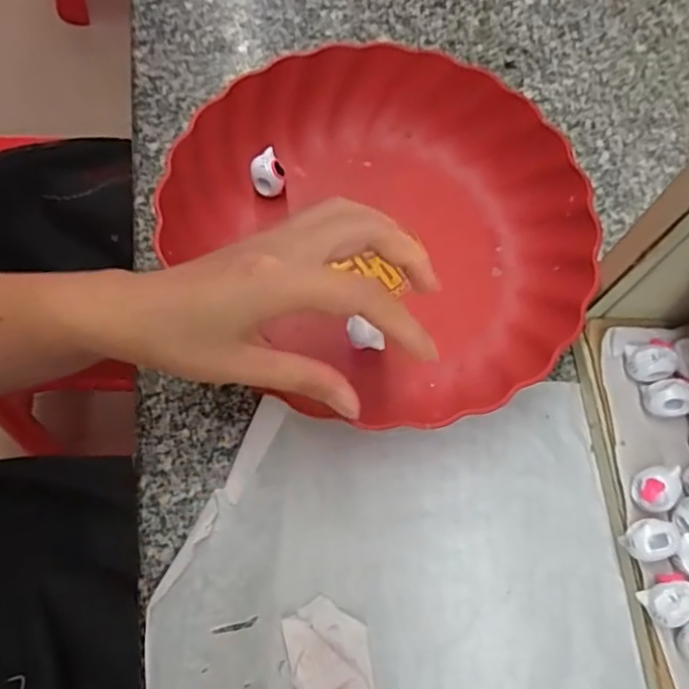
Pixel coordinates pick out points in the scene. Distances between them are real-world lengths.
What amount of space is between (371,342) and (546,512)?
13.5 centimetres

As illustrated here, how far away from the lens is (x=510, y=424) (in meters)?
0.35

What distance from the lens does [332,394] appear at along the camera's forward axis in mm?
257

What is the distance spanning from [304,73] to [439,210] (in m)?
0.12

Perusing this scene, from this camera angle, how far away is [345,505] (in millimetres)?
327

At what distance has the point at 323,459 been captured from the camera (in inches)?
13.26

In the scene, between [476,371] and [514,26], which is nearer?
[476,371]

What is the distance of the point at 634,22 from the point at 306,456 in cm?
42.7

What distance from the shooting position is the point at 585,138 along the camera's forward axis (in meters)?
0.45

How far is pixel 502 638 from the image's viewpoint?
1.001 ft

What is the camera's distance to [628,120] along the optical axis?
1.524ft

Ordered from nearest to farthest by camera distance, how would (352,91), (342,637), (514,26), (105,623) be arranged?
(342,637) → (105,623) → (352,91) → (514,26)

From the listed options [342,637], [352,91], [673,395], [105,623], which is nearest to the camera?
[342,637]

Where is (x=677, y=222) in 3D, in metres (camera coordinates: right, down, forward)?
(0.145, -0.051, 0.281)

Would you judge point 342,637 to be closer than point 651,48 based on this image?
Yes

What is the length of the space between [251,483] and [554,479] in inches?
6.72

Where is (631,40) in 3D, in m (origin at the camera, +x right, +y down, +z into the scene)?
(0.215, -0.225, 0.499)

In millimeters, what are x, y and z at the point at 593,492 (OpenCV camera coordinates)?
(141, 86, 344)

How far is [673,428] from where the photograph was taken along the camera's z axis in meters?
0.35

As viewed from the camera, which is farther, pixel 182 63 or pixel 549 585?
pixel 182 63

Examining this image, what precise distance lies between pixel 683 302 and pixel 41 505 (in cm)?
42.5

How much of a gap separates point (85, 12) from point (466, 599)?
173.9 centimetres

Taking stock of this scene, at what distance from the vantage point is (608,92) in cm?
47.4
